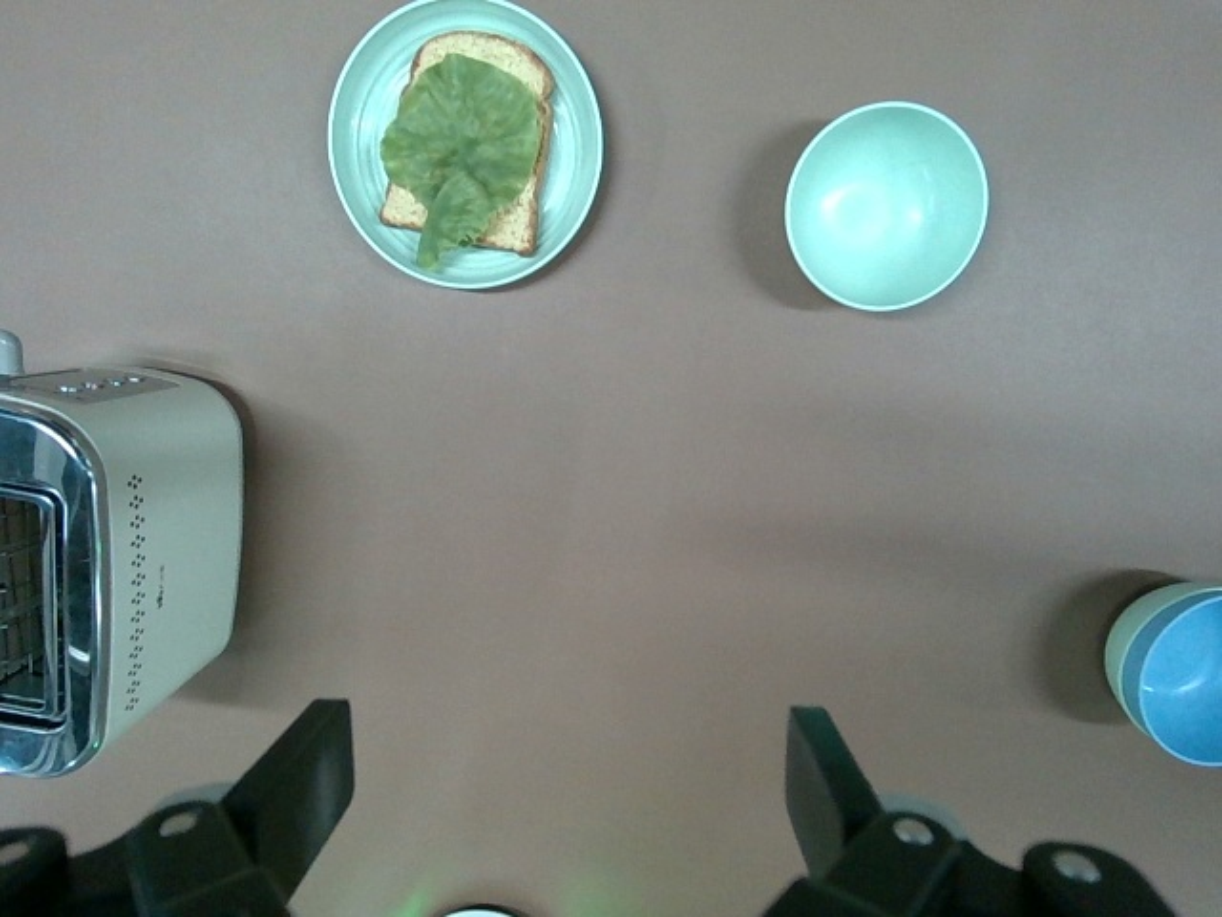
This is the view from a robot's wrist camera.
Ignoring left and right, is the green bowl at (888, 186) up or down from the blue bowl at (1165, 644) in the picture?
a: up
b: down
a: up
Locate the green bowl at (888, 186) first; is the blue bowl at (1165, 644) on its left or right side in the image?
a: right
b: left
a: right
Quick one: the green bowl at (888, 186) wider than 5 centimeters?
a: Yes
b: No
a: Yes
